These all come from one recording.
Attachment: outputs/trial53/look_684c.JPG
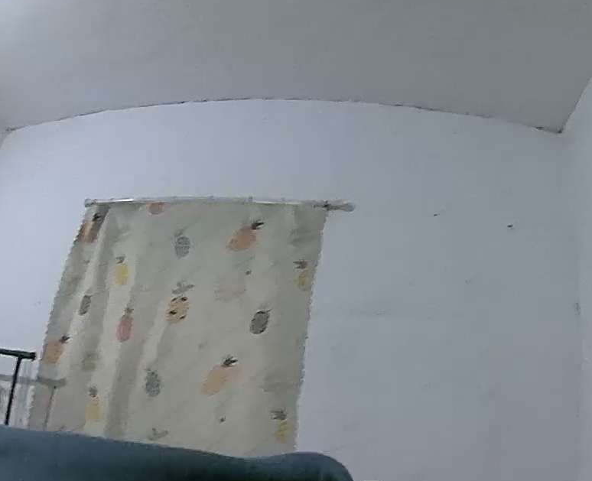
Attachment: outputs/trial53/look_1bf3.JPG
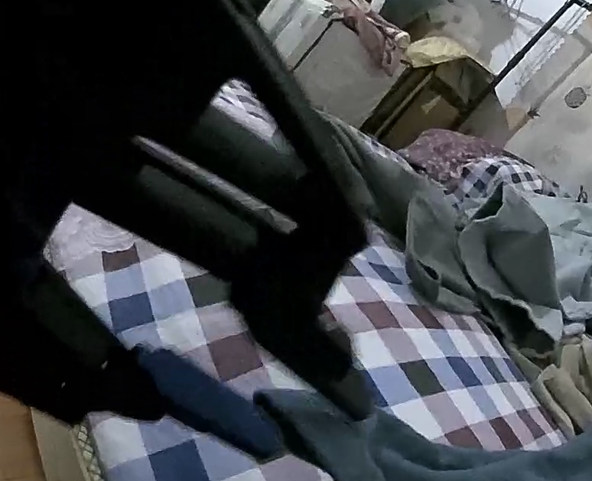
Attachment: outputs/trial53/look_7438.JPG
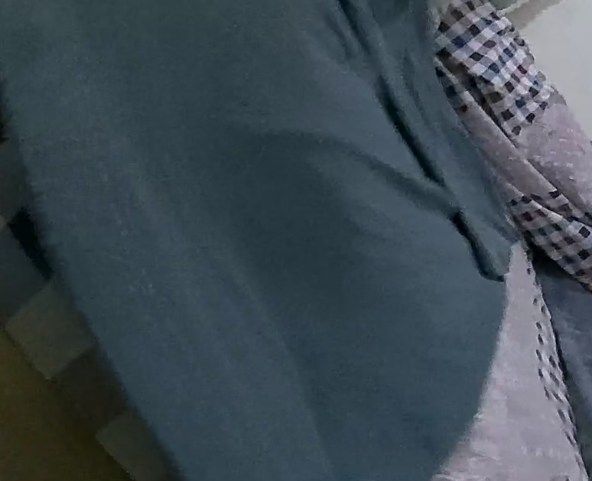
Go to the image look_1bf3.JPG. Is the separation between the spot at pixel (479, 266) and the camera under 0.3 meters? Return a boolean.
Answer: False
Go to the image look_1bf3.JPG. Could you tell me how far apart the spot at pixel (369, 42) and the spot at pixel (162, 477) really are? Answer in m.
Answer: About 1.36 meters.
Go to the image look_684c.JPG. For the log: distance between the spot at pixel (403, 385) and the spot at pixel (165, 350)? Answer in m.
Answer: Somewhere around 0.93 meters.
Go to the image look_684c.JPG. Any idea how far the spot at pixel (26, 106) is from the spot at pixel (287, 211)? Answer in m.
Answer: My estimate is 1.86 meters.
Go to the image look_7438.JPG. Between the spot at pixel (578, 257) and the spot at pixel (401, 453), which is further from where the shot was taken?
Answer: Probably the spot at pixel (578, 257).
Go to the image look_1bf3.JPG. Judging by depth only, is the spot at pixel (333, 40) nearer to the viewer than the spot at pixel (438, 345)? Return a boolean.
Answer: False
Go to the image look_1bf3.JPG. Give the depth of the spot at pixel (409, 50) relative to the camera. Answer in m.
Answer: That's 1.49 meters.
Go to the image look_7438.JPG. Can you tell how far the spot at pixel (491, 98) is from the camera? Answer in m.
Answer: Roughly 0.91 meters from the viewpoint.
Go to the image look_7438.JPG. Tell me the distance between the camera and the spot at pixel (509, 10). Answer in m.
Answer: The spot at pixel (509, 10) sits about 1.25 meters away.
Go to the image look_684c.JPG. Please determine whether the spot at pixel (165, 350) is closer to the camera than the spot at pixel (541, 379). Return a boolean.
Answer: False
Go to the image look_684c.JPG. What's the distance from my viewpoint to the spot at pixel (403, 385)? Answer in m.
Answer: Roughly 1.61 meters.
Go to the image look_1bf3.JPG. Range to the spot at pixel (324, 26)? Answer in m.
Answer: 1.24 meters from the camera.
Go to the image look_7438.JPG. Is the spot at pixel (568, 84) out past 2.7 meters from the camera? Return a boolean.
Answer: False
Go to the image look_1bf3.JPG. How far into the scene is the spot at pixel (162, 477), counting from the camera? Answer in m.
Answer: 0.18 meters, roughly.
